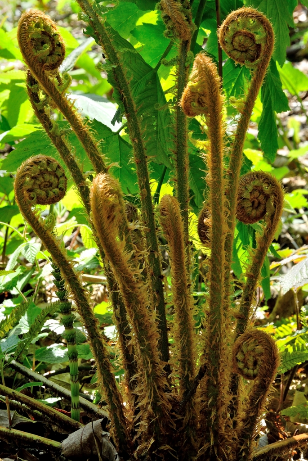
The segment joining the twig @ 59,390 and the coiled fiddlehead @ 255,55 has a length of 365 mm.
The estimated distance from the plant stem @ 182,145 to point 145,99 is 118 mm.
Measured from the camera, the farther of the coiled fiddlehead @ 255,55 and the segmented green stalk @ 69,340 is the segmented green stalk.
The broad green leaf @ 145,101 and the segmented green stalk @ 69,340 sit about 243 mm from each other.
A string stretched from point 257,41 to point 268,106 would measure 188 mm.
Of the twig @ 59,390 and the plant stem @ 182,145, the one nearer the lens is the plant stem.
